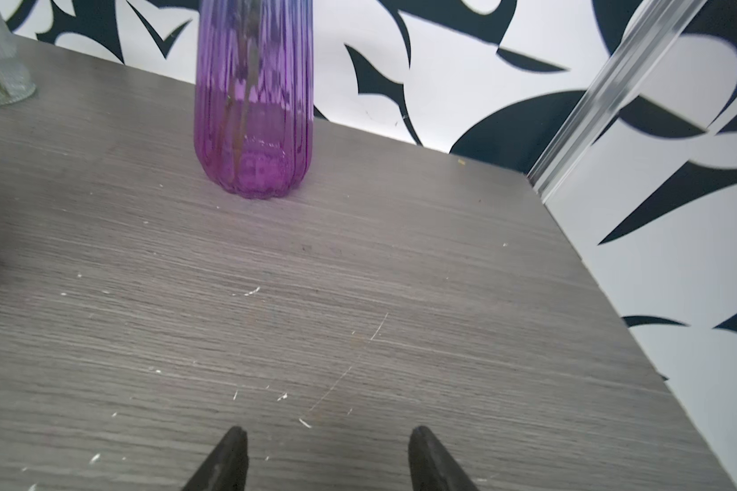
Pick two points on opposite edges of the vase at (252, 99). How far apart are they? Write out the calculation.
Physical span ≈ 9.3 cm
Edge pixels: (195, 99), (312, 99)
Span in the image = 312 − 195 = 117 px
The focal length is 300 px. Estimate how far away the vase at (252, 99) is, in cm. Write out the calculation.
Distance = focal length × physical span / span in the image = 300 × 9.3 / 117 = 23.8 cm
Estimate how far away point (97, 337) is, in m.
0.169
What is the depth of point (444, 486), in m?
0.068
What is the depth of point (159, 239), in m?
0.226
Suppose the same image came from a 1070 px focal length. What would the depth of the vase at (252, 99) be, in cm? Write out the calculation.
Distance = focal length × physical span / span in the image = 1070 × 9.3 / 117 = 85.1 cm
